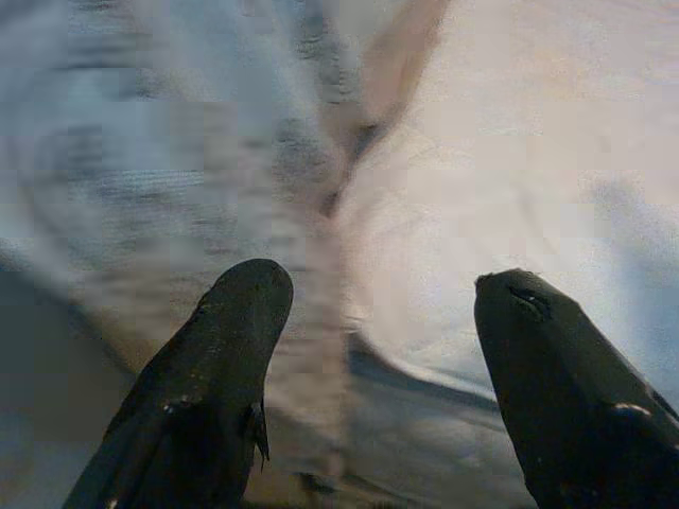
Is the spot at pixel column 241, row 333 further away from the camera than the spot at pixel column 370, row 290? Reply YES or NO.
NO
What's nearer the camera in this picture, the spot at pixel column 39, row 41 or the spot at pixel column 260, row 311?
the spot at pixel column 260, row 311
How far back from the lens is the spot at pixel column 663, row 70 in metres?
0.53 meters
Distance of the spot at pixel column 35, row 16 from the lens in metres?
0.13 meters
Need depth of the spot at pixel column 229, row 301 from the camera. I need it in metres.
0.08 meters
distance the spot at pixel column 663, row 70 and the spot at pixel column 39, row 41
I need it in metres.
0.66 meters
